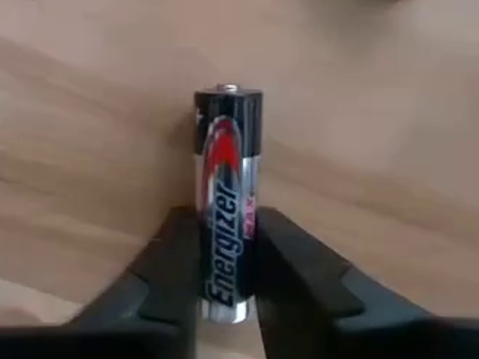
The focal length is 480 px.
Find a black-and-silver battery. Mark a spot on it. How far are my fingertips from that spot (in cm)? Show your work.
Where the fingertips would meet: at (226, 229), depth: about 10.9 cm
Black-and-silver battery: at (226, 103), depth: about 8.7 cm
Ahead = object depth - fingertip depth = 8.7 - 10.9 = -2.2 cm
Right of the fingertips: about -0.2 cm
Down from the fingertips: about -2.7 cm
Straight-line distance = sqrt(ahead^2 + right^2 + down^2) = sqrt((-2.2)^2 + (-0.2)^2 + (-2.7)^2) = 3.5 cm
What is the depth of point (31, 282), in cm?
11.5
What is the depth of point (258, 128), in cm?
9.0
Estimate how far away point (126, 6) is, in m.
0.11
